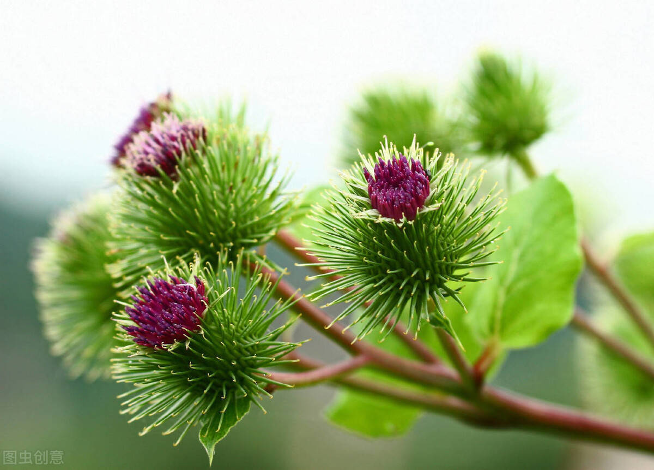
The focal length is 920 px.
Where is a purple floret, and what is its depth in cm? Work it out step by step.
Pixel: (166, 311)
Edge pixels: (129, 334), (204, 289)
Apparent size = √((204 - 129)² + (334 - 289)²) = 87 px
Physical size ≈ 1.6 cm
Depth = focal length × physical size / apparent size = 920 × 1.6 / 87 = 16.9 cm
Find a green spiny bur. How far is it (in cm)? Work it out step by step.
Pixel: (206, 355)
Edge pixels: (144, 433), (267, 278)
Apparent size = √((267 - 144)² + (433 - 278)²) = 198 px
Physical size ≈ 3.6 cm
Depth = focal length × physical size / apparent size = 920 × 3.6 / 198 = 16.7 cm
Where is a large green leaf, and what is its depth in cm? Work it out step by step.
Pixel: (531, 269)
Edge pixels: (507, 347), (557, 179)
Apparent size = √((557 - 507)² + (347 - 179)²) = 175 px
Physical size ≈ 3.7 cm
Depth = focal length × physical size / apparent size = 920 × 3.7 / 175 = 19.5 cm
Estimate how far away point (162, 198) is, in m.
0.191
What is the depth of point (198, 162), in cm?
18.8
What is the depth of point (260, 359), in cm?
17.0
